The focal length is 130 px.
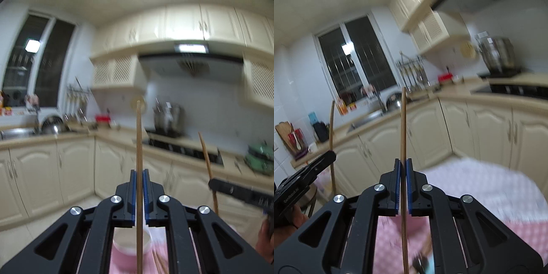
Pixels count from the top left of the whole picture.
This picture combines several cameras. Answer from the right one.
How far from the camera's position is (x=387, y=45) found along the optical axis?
142.2 cm

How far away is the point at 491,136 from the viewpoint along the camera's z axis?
2.639 ft

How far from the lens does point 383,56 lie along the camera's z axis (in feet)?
5.037

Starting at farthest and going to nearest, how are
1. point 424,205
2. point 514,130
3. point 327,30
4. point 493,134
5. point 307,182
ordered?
point 327,30
point 493,134
point 514,130
point 307,182
point 424,205

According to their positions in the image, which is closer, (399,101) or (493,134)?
(493,134)

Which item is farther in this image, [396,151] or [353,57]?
[353,57]

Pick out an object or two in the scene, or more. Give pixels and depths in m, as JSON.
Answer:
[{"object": "pink checked tablecloth", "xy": [497, 190], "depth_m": 0.279}]

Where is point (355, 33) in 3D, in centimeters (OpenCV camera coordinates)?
(-77.7, -146.4, 127.4)

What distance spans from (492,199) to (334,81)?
75.71 inches

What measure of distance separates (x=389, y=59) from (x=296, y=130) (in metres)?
1.499

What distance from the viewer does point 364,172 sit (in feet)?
4.037

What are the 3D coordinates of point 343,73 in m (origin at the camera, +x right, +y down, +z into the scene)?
(-0.903, -0.849, 1.430)

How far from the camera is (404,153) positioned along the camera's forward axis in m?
0.128

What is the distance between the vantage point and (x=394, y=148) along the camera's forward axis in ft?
4.128

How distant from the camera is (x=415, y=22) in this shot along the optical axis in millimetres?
1164

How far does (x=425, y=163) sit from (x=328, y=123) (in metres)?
1.319

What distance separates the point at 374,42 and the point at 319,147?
5.069 ft

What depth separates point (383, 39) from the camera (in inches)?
54.74
